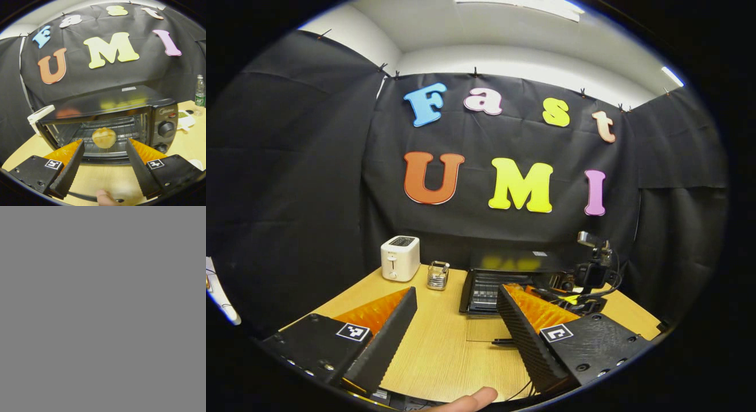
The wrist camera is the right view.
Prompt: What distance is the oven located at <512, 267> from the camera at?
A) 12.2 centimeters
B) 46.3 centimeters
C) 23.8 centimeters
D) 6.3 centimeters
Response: B

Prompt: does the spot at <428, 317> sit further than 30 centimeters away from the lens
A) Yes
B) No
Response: A

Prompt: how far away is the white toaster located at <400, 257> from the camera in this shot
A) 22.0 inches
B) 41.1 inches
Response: A

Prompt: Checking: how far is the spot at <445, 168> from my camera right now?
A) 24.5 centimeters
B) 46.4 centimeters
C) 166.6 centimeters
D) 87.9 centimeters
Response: D

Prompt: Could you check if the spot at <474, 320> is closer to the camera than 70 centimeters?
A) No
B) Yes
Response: B

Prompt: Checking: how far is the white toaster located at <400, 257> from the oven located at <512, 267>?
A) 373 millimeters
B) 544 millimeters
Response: A

